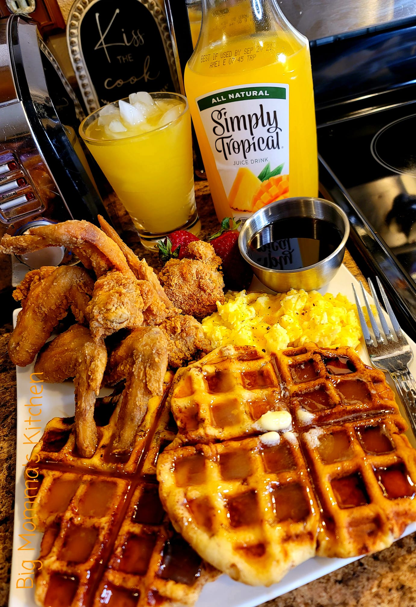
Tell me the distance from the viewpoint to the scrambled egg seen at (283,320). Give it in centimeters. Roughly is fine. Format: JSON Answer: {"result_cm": 32}
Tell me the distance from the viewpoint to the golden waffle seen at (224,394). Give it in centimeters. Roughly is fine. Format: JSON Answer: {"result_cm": 28}
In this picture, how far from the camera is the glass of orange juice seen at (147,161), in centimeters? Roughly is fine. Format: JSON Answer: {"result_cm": 37}
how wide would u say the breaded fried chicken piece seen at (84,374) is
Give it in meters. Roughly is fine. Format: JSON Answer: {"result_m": 0.03}
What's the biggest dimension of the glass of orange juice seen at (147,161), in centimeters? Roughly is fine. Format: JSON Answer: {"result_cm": 10}
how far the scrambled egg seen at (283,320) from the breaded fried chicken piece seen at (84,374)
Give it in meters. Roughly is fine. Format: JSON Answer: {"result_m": 0.12}
